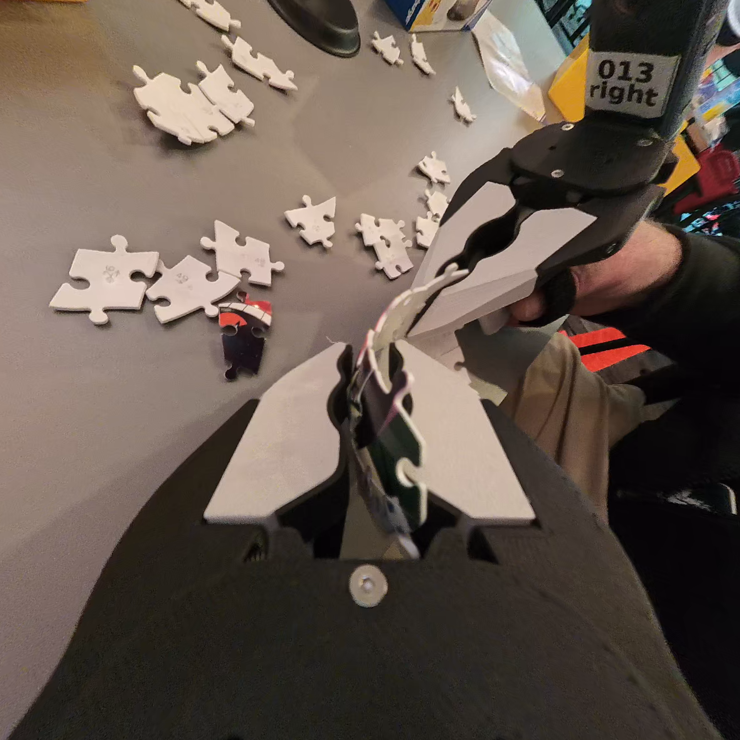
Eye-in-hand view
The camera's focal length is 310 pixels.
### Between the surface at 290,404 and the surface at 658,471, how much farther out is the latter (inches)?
6.4

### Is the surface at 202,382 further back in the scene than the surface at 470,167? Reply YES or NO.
NO

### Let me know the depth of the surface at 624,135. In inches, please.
6.4

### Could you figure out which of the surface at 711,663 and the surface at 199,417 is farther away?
surface at 711,663

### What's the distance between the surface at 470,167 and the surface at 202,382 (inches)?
13.2

